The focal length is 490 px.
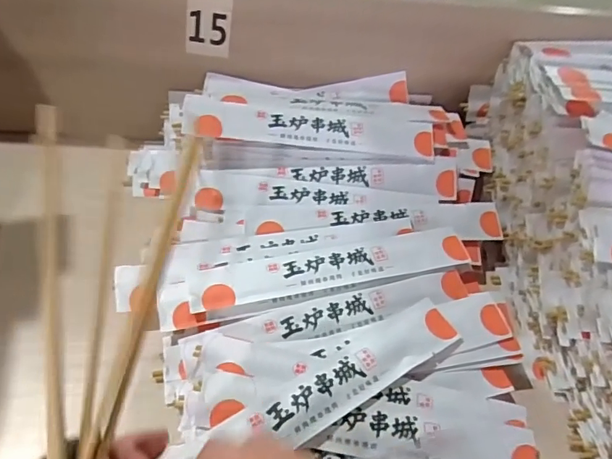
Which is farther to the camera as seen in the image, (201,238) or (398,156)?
(398,156)

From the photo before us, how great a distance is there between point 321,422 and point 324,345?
0.225 ft

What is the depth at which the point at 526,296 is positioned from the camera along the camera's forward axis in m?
0.514

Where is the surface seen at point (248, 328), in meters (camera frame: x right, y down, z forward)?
(-0.054, 0.092, 0.444)

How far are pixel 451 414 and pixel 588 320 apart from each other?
0.462ft

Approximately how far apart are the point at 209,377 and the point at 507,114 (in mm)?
444

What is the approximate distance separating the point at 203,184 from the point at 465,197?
0.298 metres

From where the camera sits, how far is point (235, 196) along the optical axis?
0.522 m

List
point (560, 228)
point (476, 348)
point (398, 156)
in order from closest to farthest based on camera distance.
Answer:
1. point (476, 348)
2. point (560, 228)
3. point (398, 156)

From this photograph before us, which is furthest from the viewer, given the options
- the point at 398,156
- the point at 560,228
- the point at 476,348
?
the point at 398,156

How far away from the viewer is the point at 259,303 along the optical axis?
17.88 inches

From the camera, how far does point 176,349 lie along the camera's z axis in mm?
435

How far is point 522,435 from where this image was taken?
1.347ft

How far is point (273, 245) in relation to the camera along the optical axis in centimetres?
49.1

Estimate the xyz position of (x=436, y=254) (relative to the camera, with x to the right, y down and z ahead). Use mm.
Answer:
(129, 25, 496)

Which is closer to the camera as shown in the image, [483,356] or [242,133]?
[483,356]

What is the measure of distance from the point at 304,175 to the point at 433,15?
24.2 centimetres

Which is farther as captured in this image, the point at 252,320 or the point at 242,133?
the point at 242,133

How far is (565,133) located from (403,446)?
1.101 feet

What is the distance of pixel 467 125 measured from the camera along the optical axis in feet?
2.016

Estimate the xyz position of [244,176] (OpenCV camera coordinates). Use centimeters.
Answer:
(-6.8, -5.7, 52.8)

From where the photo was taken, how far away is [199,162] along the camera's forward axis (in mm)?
554

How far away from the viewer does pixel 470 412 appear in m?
0.414
